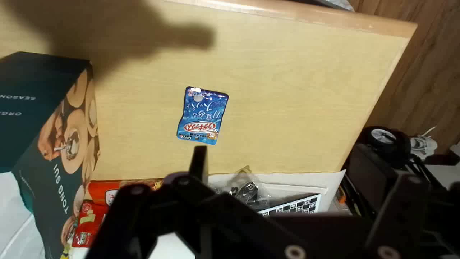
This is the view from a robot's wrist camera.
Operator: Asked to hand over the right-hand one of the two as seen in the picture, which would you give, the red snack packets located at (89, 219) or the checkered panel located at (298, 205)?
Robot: the checkered panel
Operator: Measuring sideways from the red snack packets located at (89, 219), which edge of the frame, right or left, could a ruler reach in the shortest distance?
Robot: left
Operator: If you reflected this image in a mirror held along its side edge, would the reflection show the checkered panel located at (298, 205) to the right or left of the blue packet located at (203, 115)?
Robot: left
